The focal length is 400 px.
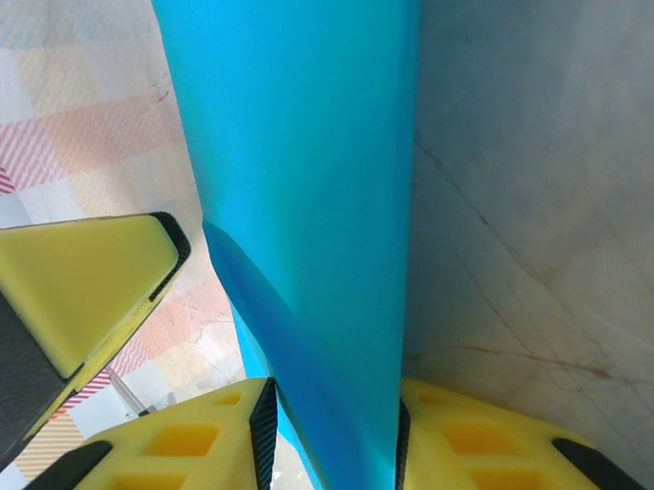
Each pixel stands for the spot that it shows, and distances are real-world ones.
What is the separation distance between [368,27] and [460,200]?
0.099 ft

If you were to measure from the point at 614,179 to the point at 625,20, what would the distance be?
1.7cm

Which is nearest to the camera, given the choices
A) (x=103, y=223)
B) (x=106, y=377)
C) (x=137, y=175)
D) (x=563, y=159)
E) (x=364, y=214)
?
(x=563, y=159)

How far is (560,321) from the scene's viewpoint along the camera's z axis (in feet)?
0.200

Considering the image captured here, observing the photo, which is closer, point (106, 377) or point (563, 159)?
point (563, 159)

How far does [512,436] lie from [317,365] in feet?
0.150

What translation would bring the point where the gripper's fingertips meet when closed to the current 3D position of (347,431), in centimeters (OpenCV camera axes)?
(0.5, 0.9, 0.1)

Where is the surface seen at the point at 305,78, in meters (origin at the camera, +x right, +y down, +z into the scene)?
(-0.003, -0.030, 0.072)

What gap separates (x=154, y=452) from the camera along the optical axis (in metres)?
0.065

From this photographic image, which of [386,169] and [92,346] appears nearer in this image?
[386,169]

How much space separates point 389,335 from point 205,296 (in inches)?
4.36

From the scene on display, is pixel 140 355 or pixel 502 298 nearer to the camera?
pixel 502 298

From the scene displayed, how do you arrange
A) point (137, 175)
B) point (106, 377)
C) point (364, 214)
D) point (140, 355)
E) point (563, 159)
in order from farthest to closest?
point (106, 377), point (140, 355), point (137, 175), point (364, 214), point (563, 159)

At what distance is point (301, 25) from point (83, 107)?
0.502ft

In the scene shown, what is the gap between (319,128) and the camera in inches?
2.90

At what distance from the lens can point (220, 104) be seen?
0.307 feet

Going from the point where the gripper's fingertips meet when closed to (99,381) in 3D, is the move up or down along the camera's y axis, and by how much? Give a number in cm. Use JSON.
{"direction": "down", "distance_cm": 19.4}

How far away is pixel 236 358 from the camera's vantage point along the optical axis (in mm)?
175

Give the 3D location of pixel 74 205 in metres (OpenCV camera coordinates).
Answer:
(-0.178, -0.029, 0.285)

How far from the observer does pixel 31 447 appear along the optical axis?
0.613m

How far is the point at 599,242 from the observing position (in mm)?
52

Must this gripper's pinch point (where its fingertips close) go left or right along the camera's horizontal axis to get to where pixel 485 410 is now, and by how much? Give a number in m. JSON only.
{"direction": "right", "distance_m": 0.028}

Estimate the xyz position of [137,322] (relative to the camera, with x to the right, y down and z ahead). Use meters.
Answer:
(-0.058, 0.024, 0.126)

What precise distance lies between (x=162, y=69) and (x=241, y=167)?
4.5cm

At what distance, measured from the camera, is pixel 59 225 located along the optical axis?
0.308 feet

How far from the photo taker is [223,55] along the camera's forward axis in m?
0.086

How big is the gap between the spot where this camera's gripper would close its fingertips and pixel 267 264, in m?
0.035
